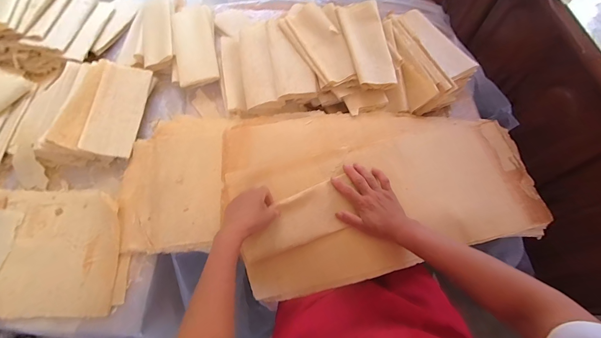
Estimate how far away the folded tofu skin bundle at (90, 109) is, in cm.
73.6
